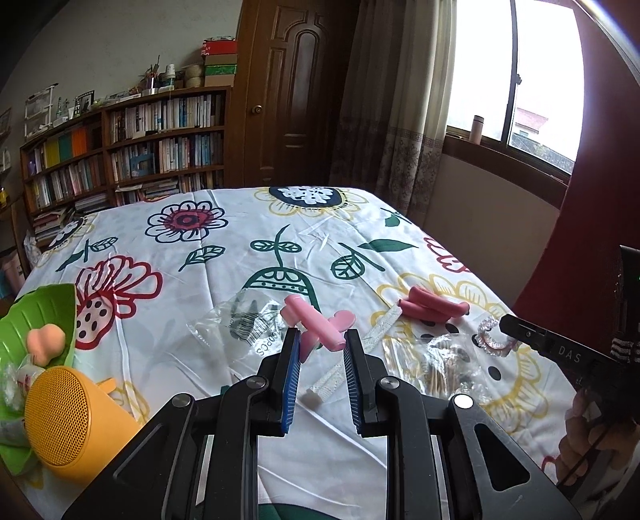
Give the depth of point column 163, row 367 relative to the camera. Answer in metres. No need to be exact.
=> About 0.17 metres.
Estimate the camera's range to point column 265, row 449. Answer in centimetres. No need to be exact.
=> About 14 centimetres.
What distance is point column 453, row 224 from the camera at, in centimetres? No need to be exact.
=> About 118 centimetres.
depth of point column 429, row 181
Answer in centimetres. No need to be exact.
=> About 123 centimetres.
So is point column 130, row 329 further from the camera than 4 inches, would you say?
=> Yes.
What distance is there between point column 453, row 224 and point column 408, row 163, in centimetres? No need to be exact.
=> About 41 centimetres.
